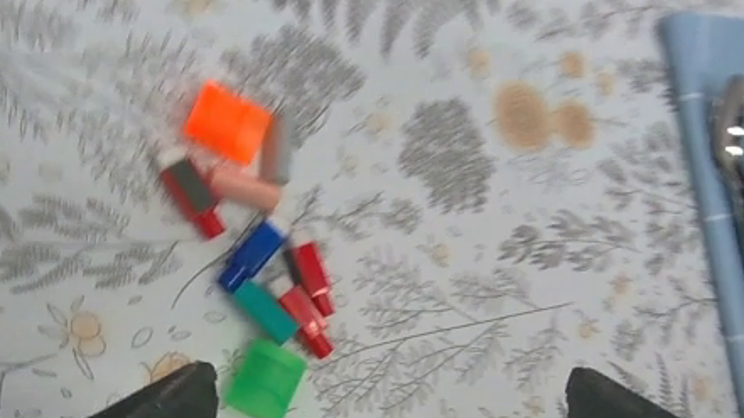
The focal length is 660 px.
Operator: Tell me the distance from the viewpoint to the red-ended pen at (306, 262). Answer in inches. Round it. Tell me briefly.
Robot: Measured from the camera, the red-ended pen at (306, 262) is 11 in away.
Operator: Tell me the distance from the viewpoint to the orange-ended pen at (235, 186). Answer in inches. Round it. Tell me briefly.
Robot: Measured from the camera, the orange-ended pen at (235, 186) is 11 in away.
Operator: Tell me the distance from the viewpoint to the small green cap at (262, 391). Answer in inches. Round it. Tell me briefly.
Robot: Measured from the camera, the small green cap at (262, 391) is 11 in away.
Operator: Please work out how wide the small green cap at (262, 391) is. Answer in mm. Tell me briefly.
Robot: Edge to edge, the small green cap at (262, 391) spans 25 mm.
